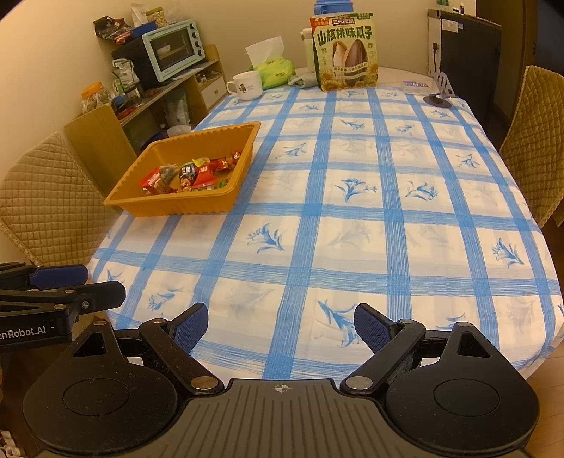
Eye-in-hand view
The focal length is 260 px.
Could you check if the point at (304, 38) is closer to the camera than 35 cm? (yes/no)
No
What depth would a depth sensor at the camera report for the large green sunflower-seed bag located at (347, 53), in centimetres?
59.0 cm
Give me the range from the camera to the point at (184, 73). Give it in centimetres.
112.8 cm
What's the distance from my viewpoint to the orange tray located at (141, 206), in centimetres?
40.9 cm
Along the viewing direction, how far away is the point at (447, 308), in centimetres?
25.1 cm
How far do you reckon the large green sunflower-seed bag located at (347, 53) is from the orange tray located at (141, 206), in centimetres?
66.8 cm
